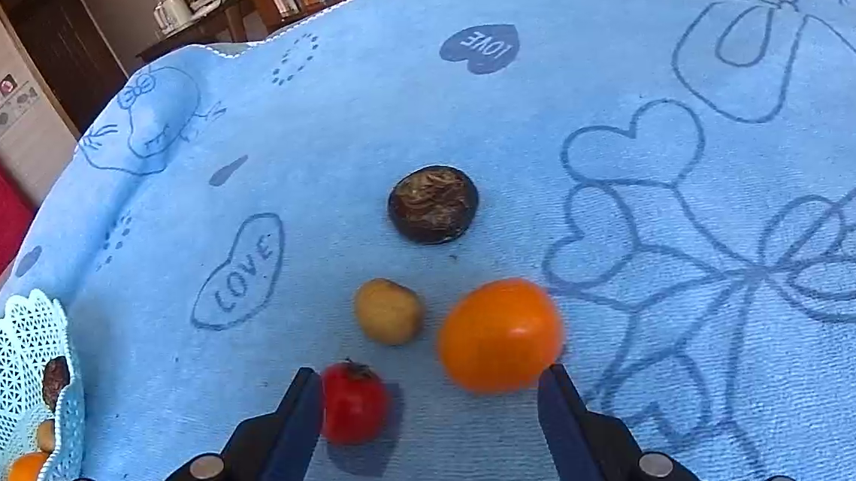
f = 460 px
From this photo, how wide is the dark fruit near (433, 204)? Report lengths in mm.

roughly 41 mm

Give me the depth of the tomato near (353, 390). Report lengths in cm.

roughly 15.2 cm

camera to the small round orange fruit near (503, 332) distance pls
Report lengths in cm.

roughly 13.9 cm

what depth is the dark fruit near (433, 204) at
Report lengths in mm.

roughly 203 mm

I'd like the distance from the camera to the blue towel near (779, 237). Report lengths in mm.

roughly 149 mm

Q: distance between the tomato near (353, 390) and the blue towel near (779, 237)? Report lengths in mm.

roughly 176 mm

